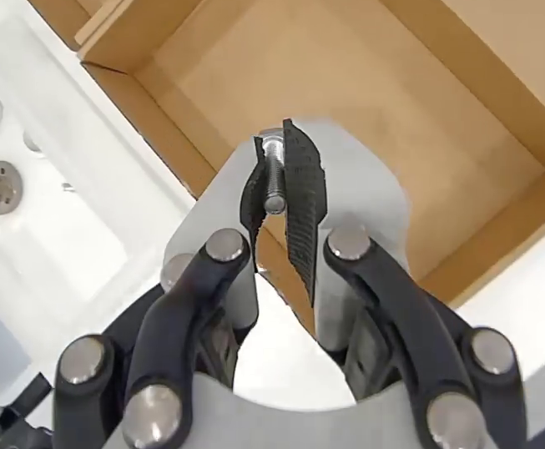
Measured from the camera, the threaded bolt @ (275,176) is 12.6cm away.
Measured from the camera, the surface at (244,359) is 39.3cm away.
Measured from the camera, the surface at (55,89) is 38.6cm away.
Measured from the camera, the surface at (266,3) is 31.8cm away.
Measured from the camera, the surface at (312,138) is 11.1cm away.
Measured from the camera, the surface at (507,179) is 29.4cm away.
